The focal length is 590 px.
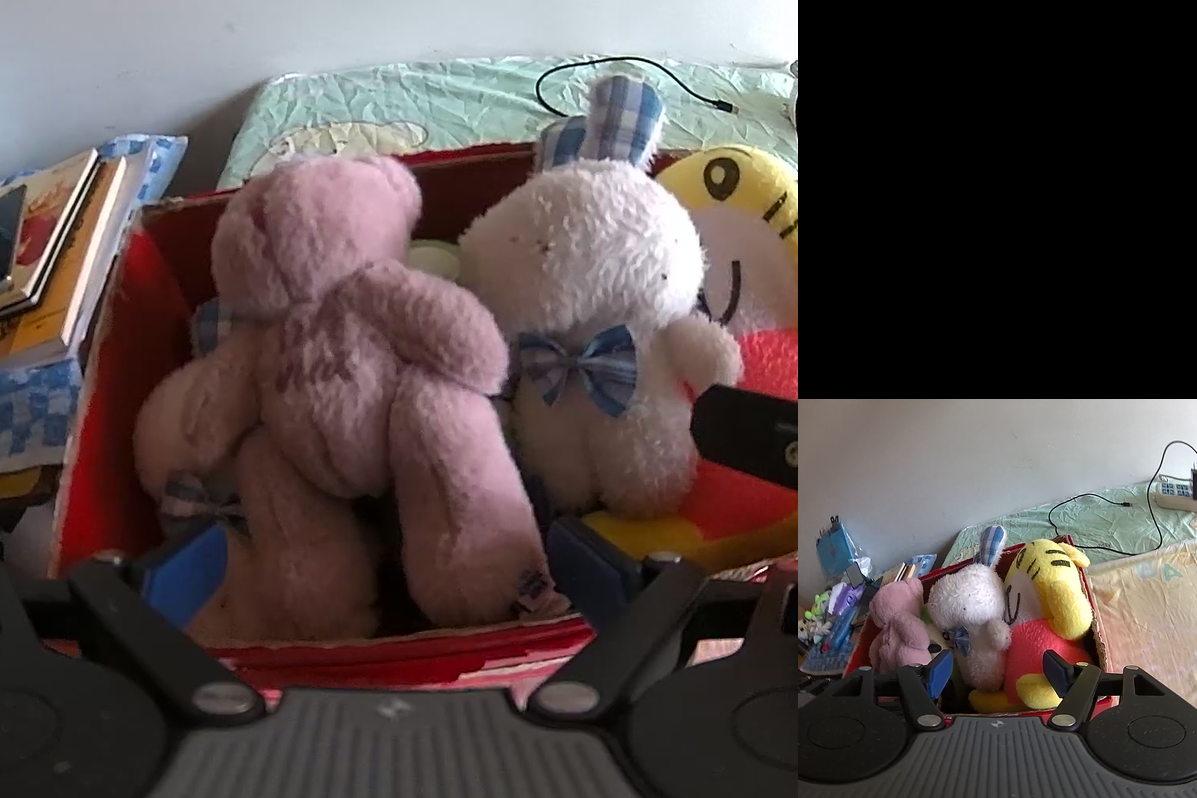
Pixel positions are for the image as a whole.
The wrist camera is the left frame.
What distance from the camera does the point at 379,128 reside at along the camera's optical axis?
48.7cm

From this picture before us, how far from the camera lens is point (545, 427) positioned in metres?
0.191

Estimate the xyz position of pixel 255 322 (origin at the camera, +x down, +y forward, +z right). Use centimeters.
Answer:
(-2.4, 17.5, -4.4)

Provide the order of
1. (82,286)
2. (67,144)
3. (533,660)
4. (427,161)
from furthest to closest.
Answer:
(67,144) → (82,286) → (427,161) → (533,660)

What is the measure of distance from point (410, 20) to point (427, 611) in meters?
0.595

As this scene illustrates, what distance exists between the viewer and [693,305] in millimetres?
173

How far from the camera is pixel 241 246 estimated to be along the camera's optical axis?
159mm

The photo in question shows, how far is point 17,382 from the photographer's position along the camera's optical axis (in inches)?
14.32

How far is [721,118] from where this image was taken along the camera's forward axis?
473mm

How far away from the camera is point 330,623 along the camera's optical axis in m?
0.152

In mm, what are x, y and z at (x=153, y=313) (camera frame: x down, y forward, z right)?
(-37, 237, -107)

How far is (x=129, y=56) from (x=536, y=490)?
0.641 meters

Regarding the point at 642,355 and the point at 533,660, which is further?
the point at 642,355

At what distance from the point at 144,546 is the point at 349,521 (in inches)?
3.34

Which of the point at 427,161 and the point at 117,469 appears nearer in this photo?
the point at 117,469

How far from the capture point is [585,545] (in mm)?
118

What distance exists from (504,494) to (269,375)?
2.89 inches
